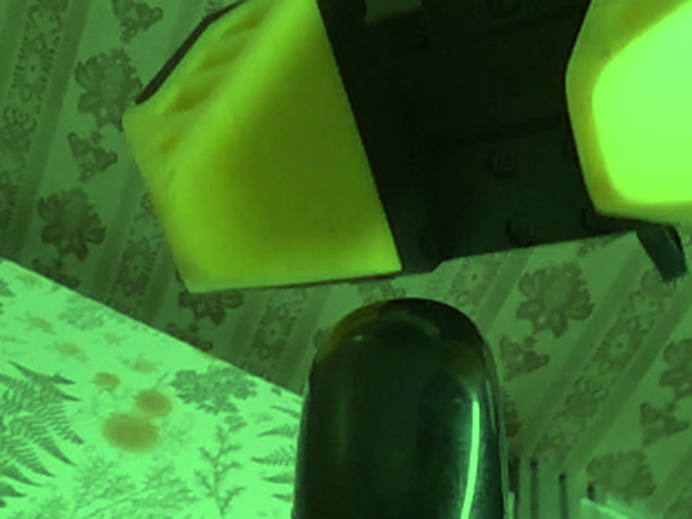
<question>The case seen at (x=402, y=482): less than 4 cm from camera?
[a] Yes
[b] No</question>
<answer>b</answer>
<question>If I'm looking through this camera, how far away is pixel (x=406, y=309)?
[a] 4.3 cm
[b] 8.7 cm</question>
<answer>b</answer>
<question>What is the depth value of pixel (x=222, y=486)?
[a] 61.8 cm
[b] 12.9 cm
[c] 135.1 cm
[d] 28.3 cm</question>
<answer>a</answer>
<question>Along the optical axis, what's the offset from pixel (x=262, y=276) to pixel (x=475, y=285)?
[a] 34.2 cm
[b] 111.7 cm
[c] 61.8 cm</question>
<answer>c</answer>
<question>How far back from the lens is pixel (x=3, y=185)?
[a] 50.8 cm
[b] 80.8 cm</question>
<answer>b</answer>
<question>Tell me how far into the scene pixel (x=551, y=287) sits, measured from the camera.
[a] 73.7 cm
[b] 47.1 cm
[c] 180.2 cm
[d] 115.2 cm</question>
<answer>a</answer>
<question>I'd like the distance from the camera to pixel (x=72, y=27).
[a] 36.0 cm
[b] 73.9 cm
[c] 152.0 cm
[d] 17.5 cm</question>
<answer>b</answer>
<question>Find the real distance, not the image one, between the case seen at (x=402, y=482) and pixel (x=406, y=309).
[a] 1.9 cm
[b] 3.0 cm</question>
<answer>a</answer>
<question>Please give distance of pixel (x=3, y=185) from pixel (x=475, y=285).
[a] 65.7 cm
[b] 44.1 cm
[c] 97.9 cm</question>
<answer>b</answer>
